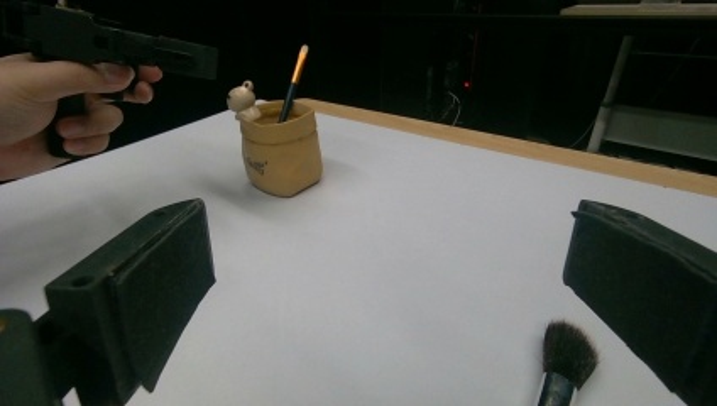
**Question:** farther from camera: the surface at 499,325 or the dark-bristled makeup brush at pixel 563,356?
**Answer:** surface at 499,325

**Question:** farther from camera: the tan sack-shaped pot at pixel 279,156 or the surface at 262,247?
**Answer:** tan sack-shaped pot at pixel 279,156

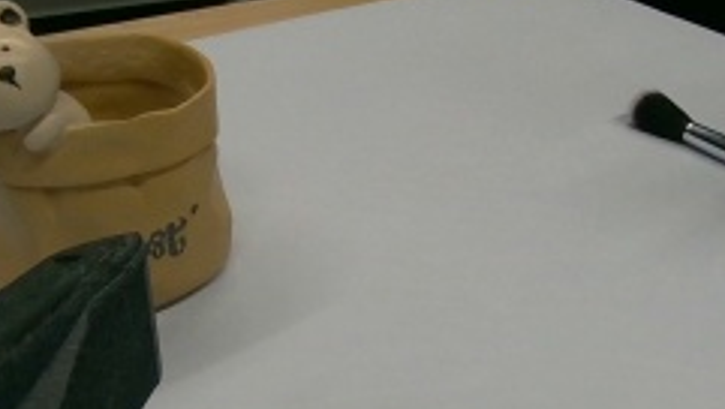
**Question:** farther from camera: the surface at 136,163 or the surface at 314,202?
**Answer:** surface at 314,202

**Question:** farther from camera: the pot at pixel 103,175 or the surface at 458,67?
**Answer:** surface at 458,67

